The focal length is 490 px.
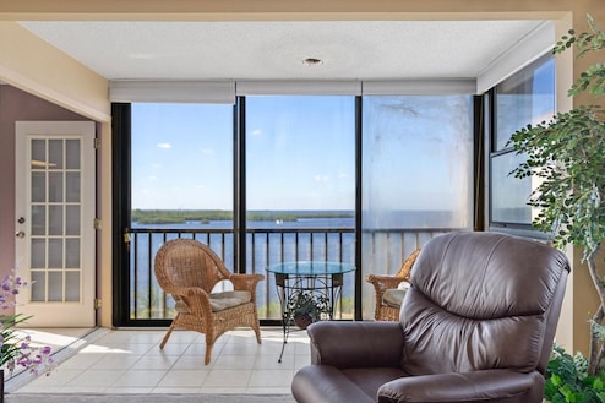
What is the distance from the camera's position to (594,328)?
2.14 metres

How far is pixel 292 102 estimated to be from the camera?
486 cm

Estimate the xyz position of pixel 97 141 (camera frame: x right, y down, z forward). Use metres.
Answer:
(-1.95, -0.57, 4.69)

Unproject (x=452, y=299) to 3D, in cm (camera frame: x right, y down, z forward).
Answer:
(69, 45, 220)

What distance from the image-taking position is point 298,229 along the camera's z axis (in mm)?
4896

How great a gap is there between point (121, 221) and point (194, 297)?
5.06ft

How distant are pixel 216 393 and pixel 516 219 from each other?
2732 mm

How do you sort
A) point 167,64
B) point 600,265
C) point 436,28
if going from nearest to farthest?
point 600,265, point 436,28, point 167,64

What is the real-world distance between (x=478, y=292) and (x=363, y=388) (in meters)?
0.64

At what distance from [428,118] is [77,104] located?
3.11m

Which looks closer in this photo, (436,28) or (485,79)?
(436,28)

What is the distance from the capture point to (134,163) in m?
4.83

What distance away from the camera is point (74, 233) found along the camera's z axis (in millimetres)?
4716

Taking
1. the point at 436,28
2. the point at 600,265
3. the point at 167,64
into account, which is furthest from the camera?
the point at 167,64

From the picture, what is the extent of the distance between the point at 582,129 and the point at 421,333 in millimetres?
1168

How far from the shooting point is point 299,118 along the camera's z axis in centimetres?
486

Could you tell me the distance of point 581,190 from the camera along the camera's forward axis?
212 centimetres

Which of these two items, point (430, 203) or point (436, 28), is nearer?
point (436, 28)

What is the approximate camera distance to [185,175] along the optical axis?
486cm

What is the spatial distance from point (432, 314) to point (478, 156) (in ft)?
9.06

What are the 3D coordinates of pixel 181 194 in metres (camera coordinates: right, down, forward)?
(-1.20, -0.07, 4.88)

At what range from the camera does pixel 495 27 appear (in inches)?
132
